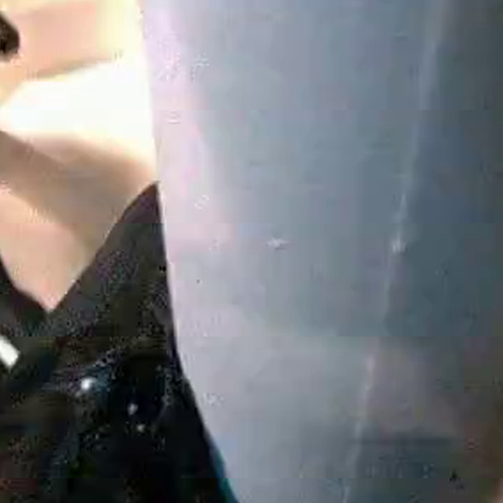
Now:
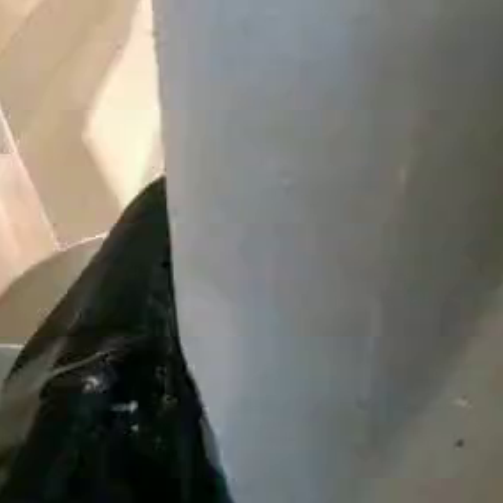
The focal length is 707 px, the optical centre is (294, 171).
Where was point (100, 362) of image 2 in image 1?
on the gripper
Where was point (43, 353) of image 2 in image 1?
on the gripper
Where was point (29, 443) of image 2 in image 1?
on the gripper
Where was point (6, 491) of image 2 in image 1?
on the gripper
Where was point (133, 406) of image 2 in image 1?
on the gripper
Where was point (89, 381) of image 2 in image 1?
on the gripper
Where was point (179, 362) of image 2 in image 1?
on the gripper
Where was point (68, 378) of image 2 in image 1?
on the gripper
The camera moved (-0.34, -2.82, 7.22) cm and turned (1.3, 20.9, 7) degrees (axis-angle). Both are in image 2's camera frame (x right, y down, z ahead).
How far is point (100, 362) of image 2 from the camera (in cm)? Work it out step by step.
In image 1: it moves with the camera, so can't triangulate
Depth by eye ≈ 6.7 cm
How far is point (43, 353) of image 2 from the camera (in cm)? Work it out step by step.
In image 1: it moves with the camera, so can't triangulate
Depth by eye ≈ 6.9 cm
